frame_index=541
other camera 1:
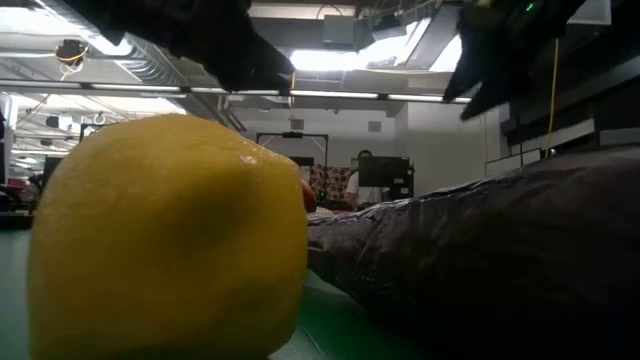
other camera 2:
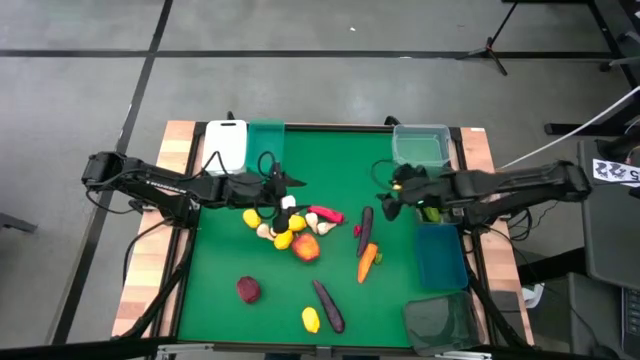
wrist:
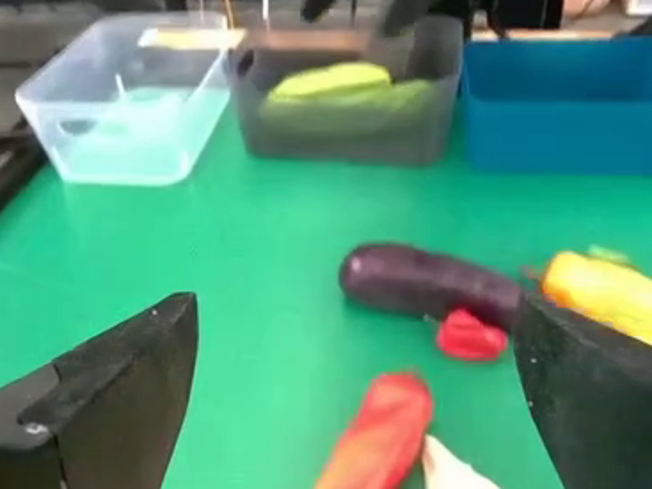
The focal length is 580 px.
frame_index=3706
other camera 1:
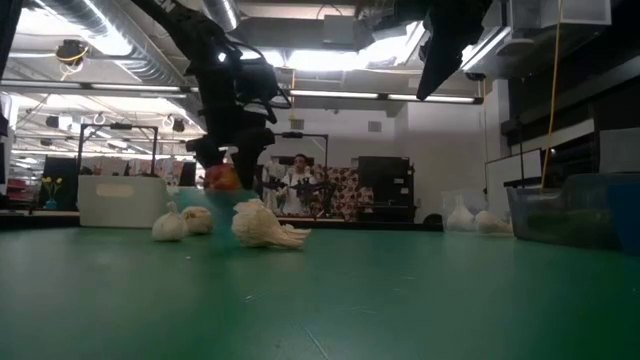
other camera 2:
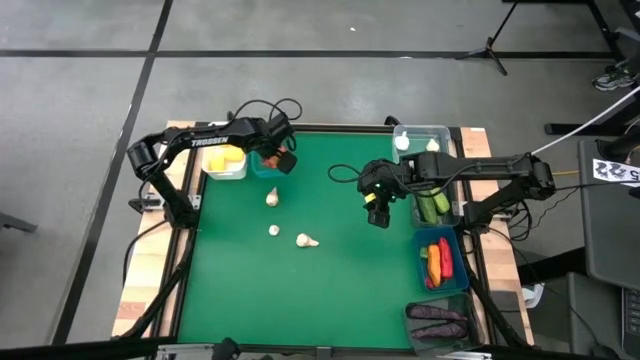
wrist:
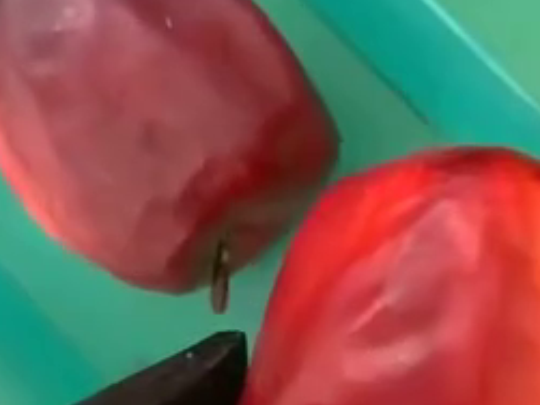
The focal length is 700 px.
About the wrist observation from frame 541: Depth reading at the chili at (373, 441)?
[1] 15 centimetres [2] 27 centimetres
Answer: 2
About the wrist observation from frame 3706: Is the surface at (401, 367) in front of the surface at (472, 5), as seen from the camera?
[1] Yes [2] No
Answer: 1
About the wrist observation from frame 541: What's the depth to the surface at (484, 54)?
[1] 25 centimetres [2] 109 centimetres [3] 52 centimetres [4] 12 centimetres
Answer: 3
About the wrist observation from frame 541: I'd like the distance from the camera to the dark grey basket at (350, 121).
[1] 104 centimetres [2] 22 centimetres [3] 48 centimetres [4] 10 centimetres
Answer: 3
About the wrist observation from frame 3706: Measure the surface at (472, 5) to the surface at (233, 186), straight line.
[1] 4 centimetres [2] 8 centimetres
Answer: 2
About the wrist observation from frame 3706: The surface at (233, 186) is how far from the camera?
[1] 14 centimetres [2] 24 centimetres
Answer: 1
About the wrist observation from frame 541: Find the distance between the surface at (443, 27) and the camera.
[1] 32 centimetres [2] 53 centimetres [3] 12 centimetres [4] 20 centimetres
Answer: 2
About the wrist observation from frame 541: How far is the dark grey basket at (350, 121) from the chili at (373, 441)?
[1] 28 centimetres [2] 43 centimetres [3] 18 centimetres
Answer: 1
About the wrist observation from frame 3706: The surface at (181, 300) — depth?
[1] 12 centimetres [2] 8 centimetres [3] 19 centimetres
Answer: 3
